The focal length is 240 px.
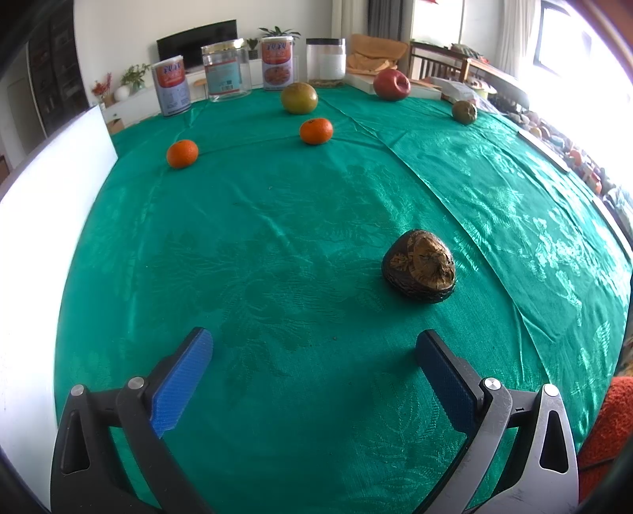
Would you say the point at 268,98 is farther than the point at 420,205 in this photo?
Yes

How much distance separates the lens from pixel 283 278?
5.35 inches

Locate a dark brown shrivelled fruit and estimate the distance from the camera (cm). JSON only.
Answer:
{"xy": [419, 266], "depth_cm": 11.3}

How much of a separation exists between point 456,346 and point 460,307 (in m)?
0.03

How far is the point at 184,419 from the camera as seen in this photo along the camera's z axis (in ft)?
0.28

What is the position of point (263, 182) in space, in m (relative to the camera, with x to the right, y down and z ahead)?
(-0.042, -0.066, 0.193)

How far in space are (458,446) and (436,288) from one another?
0.272ft

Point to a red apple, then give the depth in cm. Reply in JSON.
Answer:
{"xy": [391, 85], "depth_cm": 33.4}

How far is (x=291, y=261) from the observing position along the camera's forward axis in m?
0.14

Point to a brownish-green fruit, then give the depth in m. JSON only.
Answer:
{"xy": [464, 112], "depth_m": 0.312}

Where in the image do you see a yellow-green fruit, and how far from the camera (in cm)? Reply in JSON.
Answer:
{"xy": [299, 97], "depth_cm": 27.2}

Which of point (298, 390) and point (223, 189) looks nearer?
point (298, 390)

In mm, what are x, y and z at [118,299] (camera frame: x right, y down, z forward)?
(-130, 25, 123)

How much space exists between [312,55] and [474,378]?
564mm

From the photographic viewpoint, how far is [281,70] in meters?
0.36

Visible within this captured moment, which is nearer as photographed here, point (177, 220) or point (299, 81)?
point (177, 220)

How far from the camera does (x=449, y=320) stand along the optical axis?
118mm

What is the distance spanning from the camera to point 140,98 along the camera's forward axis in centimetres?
164.6

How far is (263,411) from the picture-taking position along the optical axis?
9.2 centimetres

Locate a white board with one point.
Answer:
(47, 221)

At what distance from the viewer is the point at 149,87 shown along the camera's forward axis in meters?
1.63

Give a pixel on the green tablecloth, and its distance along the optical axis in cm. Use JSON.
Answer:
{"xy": [276, 257], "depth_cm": 14.5}

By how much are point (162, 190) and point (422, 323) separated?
0.24 metres
